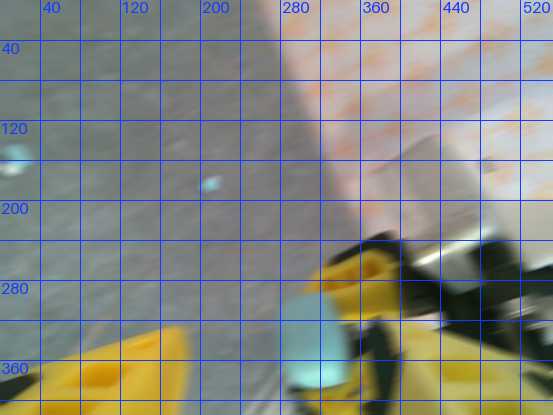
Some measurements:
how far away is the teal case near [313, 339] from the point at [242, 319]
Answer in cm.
As the crow flies, the point at [242, 319] to the teal case near [313, 339] is 32.4 centimeters.
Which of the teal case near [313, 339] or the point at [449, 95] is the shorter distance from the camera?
For the teal case near [313, 339] versus the point at [449, 95], closer to the camera is the teal case near [313, 339].
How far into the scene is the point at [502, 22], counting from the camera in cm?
From the lens, the point at [502, 22] is about 54.2 centimeters away.
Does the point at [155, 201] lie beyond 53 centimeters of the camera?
no
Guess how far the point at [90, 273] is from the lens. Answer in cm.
The point at [90, 273] has a depth from the camera of 32.1 centimeters.
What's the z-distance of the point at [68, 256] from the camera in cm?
Relative to the camera, the point at [68, 256] sits at a depth of 31.1 centimeters.
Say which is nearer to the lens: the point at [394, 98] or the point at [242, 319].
Of the point at [242, 319] and the point at [394, 98], the one nearer the lens is the point at [242, 319].
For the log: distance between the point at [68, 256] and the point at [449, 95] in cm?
The estimated distance from the point at [449, 95] to the point at [68, 256] is 64.5 centimeters.
